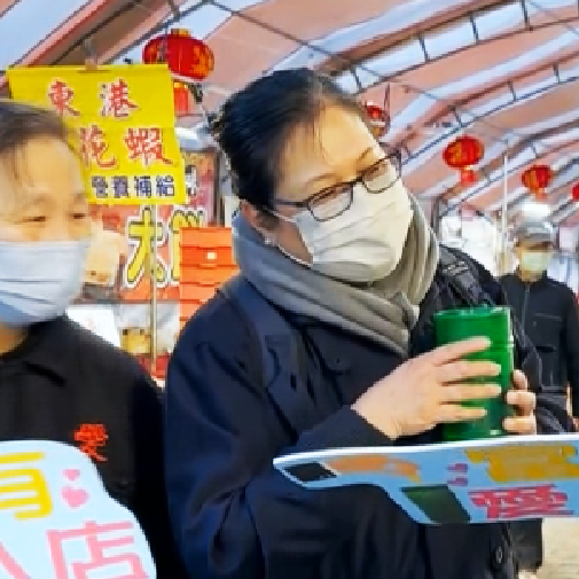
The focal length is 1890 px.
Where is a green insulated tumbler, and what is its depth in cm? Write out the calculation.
Position in the image: (494, 352)
Edge pixels: (478, 306), (483, 438)
Span in the image = sqrt((483 - 478)^2 + (438 - 306)^2) = 132 px
Physical span: about 15.5 cm
Depth = focal length * physical span / span in the image = 1890 * 15.5 / 132 = 221.9 cm
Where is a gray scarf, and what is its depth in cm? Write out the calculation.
Position in the image: (344, 298)
Edge pixels: (242, 271), (423, 296)
Span in the image = sqrt((423 - 242)^2 + (296 - 271)^2) = 183 px
Physical span: about 23.2 cm
Depth = focal length * physical span / span in the image = 1890 * 23.2 / 183 = 239.6 cm
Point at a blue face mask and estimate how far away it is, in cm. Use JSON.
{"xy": [28, 278], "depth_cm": 237.0}
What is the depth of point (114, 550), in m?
2.303
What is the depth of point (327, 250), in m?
2.393
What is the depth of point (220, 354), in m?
2.309
